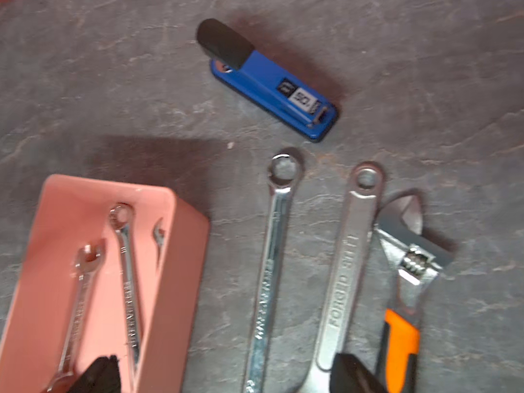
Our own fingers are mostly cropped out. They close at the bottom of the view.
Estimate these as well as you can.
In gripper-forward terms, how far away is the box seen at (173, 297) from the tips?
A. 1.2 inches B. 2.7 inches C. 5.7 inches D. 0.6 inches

C. 5.7 inches

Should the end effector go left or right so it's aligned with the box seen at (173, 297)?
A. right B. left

B. left

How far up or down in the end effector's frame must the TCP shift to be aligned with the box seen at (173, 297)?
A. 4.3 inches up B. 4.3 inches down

B. 4.3 inches down

